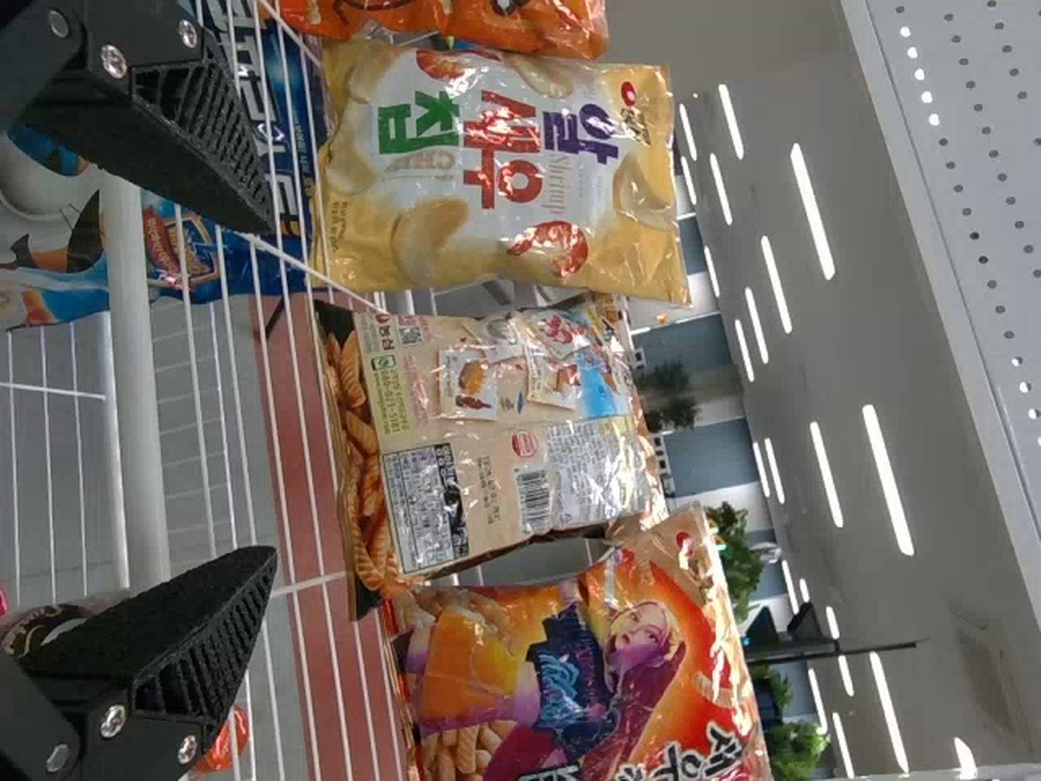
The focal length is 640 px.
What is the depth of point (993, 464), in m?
0.336
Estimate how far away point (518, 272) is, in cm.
40.2
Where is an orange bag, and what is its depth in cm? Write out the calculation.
Pixel: (565, 28)
Opposite edges: (301, 29), (605, 29)
Span in pixels = 605 - 301 = 304 px
Physical span ~ 19.3 cm
Depth = focal length * physical span / span in pixels = 640 * 19.3 / 304 = 40.6 cm
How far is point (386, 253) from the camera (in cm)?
38.5
